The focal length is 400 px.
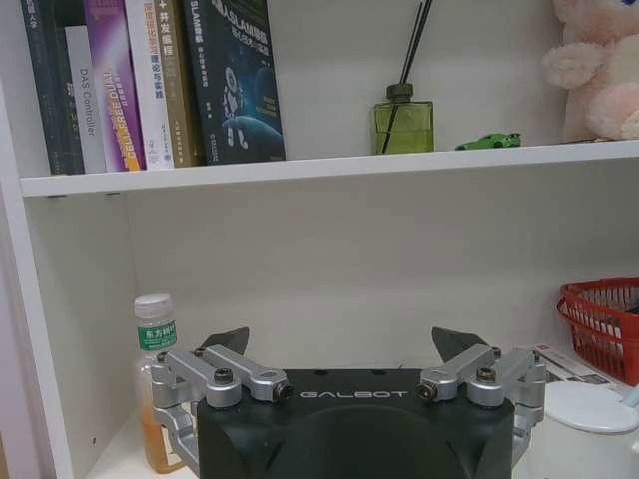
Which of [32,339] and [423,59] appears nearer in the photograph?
[32,339]

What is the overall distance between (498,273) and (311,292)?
330 mm

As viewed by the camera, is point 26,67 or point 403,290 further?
point 403,290

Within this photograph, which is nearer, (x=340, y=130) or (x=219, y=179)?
(x=219, y=179)

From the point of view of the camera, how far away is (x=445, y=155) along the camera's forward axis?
1.224 feet

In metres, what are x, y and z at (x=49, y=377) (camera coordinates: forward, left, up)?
(0.413, 0.288, -0.139)

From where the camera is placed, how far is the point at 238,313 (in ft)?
2.186

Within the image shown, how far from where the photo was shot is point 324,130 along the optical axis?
0.627 m

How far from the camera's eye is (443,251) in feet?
2.216

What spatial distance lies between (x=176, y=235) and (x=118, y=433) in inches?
11.71

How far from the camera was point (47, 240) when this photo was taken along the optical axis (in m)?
0.418

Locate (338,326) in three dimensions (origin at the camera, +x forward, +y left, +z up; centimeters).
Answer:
(68.2, -3.0, -13.9)

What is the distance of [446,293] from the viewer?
0.687m

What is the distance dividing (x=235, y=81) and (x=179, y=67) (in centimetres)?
7.9

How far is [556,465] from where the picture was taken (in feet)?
1.198

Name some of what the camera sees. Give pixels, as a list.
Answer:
- tiny green toy car [489,142]
- bottle [147,385]

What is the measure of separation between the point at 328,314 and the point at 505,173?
353 mm

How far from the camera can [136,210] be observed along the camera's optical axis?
629mm
